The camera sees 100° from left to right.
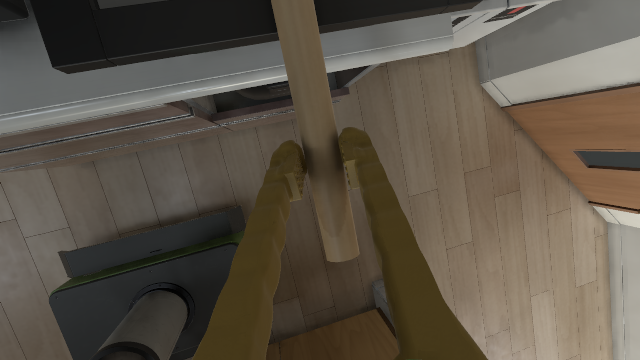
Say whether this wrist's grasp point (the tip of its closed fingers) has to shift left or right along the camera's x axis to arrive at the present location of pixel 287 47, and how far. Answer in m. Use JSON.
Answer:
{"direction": "left", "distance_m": 0.021}

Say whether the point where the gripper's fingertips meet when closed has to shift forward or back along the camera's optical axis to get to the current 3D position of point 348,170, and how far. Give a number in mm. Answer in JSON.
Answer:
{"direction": "back", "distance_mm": 35}

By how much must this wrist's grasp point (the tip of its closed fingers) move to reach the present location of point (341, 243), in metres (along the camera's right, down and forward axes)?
(0.012, 0.055, -0.007)

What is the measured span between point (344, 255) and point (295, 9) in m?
0.151

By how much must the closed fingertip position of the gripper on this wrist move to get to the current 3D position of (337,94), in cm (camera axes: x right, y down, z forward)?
(4.2, -19.7, 50.2)

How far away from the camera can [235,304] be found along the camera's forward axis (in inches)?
2.89

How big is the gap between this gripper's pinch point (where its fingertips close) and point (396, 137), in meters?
1.107

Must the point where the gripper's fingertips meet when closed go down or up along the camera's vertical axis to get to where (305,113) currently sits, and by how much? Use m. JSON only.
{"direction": "up", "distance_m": 0.024}

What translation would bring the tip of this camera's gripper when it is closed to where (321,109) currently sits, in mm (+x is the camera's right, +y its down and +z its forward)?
(-1, -26, -9)

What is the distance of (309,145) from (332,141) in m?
0.014

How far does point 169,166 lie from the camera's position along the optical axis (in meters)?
1.049

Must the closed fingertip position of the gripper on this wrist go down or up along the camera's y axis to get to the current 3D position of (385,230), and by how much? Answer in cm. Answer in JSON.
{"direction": "down", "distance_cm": 3.3}

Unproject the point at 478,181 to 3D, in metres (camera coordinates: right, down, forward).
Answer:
(0.774, 0.007, 1.320)

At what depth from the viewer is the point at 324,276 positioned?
4.029 feet

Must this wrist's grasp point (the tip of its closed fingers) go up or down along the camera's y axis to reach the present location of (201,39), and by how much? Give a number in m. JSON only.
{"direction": "up", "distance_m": 0.082}

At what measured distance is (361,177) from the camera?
120mm

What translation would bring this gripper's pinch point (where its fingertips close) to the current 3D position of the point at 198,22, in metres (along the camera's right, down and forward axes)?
(-0.086, -0.093, 0.016)

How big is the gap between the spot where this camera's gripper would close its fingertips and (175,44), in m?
0.128

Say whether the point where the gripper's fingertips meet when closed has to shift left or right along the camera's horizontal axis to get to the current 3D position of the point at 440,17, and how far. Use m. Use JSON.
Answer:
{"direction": "right", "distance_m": 0.146}
